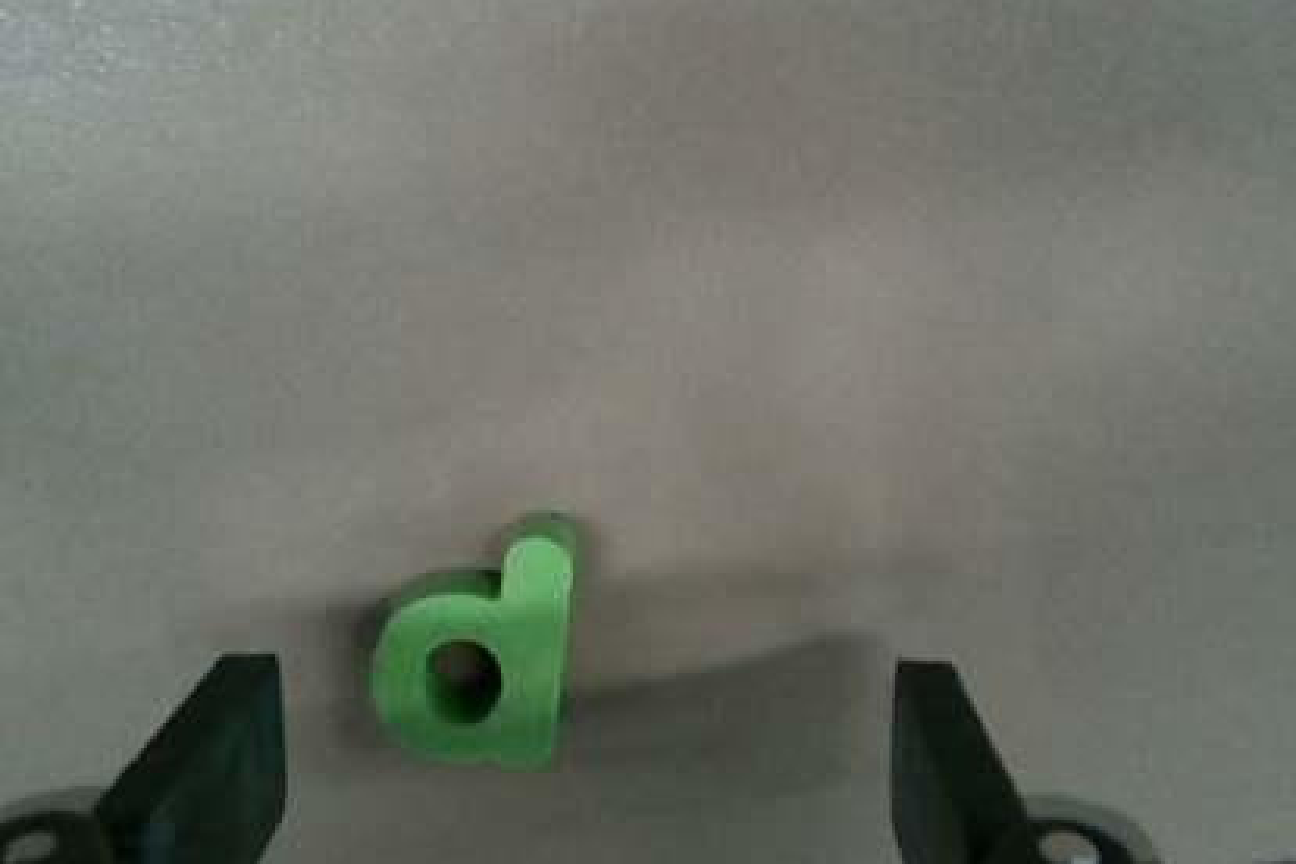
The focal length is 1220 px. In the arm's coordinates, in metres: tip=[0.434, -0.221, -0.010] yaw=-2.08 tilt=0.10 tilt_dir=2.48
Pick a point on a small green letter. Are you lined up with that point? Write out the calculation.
Small green letter: pixel (502, 618)
Where the gripper would land: (584, 744)
Offset right in the image ≈ -0.009 m
Offset up in the image ≈ 0.024 m
Image right, in the arm's axes = (cos(yaw), sin(yaw)) = (cos(-2.08), sin(-2.08)) = (-0.487, -0.873)
Image up, in the arm's axes = (-sin(yaw), cos(yaw)) = (0.873, -0.487)
Move = offset right × image right + offset up × image up = -0.009 × (-0.487, -0.873) + 0.024 × (0.873, -0.487) = (0.025, -0.004) m
New position = tip + move = (0.434, -0.221) + (0.025, -0.004) = (0.459, -0.225) m
Length of the move = √(0.025² + (-0.004)²) = 0.025 m
Lined up (within 0.02 m)? 0.025 ≥ 0.02, so no
